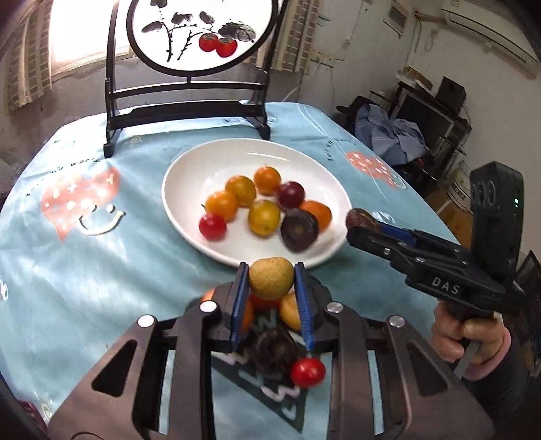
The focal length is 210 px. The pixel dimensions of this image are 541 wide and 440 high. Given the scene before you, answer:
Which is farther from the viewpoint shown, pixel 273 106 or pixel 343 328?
pixel 273 106

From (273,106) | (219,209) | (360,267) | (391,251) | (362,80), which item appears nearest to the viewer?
(391,251)

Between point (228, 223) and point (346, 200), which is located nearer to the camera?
point (228, 223)

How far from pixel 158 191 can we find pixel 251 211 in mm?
140

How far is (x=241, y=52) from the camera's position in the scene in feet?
1.061

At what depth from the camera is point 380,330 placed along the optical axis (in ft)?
0.210

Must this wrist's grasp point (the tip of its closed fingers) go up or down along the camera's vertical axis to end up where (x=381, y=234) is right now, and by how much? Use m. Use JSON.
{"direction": "up", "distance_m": 0.019}

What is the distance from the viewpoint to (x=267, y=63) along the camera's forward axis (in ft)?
1.234

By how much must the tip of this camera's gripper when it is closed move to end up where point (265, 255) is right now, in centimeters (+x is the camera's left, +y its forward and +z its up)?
(0.5, 9.5, -0.9)

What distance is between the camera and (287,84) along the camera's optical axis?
3.261ft

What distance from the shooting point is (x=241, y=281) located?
0.333 feet

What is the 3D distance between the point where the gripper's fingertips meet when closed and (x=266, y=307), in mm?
68

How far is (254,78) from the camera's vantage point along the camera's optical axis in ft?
3.071

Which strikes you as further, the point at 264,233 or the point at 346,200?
the point at 346,200

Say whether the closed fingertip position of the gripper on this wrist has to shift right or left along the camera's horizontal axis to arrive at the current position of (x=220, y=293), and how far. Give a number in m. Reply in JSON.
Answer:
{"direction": "left", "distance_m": 0.023}

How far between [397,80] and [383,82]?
0.529ft

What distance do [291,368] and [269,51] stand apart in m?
0.532

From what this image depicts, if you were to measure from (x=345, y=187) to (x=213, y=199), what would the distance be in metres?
0.231

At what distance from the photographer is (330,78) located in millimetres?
1079

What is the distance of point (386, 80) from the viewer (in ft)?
3.843

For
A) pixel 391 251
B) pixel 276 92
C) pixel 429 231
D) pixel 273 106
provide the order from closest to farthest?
pixel 391 251
pixel 429 231
pixel 273 106
pixel 276 92

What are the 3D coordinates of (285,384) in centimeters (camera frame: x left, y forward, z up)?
(-1.3, 13.9, -15.1)

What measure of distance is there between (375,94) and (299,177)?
1.332m

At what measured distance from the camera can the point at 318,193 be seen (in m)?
0.325

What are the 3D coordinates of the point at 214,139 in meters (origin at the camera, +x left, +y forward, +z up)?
(0.111, 0.387, 0.150)

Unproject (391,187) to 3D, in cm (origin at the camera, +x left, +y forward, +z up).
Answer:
(-26.2, 39.7, 5.9)

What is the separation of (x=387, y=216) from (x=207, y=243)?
0.277 m
